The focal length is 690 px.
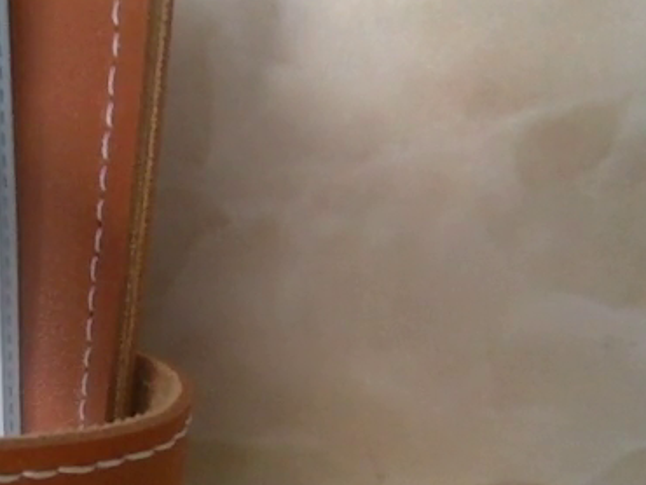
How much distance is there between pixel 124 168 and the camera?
0.202ft

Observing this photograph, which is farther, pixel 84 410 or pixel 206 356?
pixel 206 356

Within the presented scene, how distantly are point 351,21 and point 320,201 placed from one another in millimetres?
19

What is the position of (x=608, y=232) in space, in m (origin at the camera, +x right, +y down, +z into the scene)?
(0.028, -0.001, 0.072)

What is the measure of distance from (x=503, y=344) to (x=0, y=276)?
0.172 feet

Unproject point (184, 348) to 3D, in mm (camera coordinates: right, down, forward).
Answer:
(-18, 14, 87)

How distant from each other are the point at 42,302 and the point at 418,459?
0.151ft

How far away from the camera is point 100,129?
61mm

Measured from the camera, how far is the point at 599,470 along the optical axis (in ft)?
0.245

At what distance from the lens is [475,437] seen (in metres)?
0.078

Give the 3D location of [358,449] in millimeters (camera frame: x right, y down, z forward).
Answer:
(4, 25, 82)

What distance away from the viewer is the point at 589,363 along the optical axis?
7.4cm

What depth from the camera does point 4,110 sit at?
6.1 centimetres

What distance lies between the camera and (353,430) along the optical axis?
0.082 metres

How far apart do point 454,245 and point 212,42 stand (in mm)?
36

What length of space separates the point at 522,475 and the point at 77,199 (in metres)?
0.056

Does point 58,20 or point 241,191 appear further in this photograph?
point 241,191

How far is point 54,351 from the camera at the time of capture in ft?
0.208

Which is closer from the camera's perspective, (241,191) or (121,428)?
(121,428)

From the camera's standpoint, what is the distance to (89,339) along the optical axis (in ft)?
0.208

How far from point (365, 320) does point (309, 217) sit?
0.013 metres
